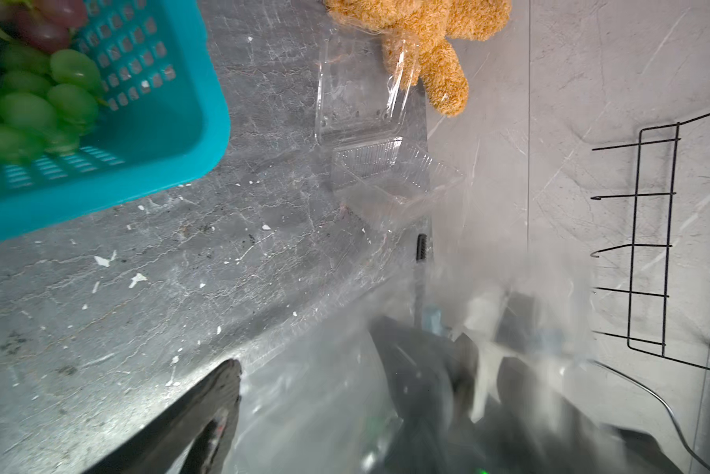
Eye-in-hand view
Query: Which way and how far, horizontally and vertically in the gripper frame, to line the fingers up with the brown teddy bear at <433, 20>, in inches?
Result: right by 3.6 and up by 6.5
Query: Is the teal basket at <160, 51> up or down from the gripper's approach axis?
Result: up
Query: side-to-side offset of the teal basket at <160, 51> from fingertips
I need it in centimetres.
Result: left by 11.0
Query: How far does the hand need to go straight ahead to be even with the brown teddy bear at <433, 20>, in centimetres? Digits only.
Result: 40.5
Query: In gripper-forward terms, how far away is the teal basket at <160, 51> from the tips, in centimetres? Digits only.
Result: 9.9
